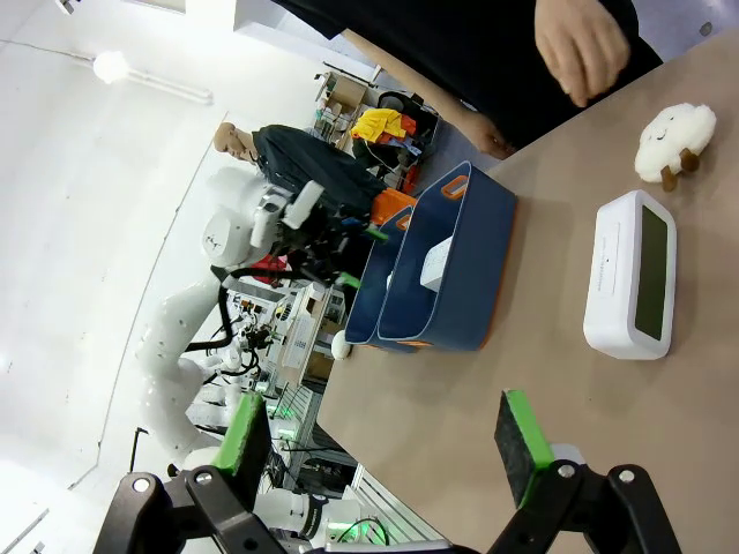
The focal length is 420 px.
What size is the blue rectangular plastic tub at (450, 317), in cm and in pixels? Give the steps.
Physical size ≈ 25.5 cm
Opposite edges: (429, 344), (473, 168)
Size in pixels = sqrt((473 - 429)^2 + (344 - 168)^2) = 181 px
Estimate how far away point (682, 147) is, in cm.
29.2
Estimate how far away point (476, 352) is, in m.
0.57
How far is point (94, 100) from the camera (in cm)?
391.4
